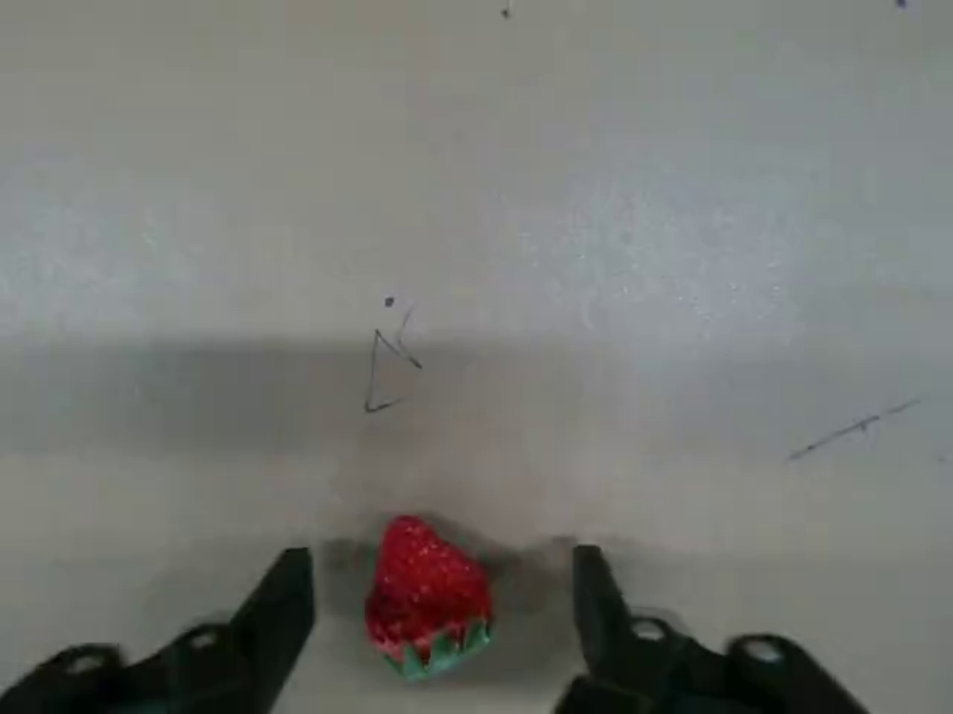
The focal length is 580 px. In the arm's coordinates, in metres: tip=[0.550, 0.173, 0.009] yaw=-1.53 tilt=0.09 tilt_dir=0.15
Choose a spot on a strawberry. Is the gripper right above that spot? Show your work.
Strawberry: at (428, 610)
Spot straight below the gripper: (446, 561)
Error right in the image ≈ -0.003 m
Error up in the image ≈ -0.004 m
Image right, in the arm's axes = (cos(yaw), sin(yaw)) = (cos(-1.53), sin(-1.53)) = (0.041, -0.999)
Image up, in the arm's axes = (-sin(yaw), cos(yaw)) = (0.999, 0.041)
Move = error right × image right + error up × image up = -0.003 × (0.041, -0.999) + (-0.004) × (0.999, 0.041) = (-0.004, 0.003) m
New position = tip + move = (0.550, 0.173) + (-0.004, 0.003) = (0.546, 0.176) m
Length of the move = √((-0.004)² + 0.003²) = 0.005 m
Lined up (within 0.02 m)? 0.005 < 0.02, so yes
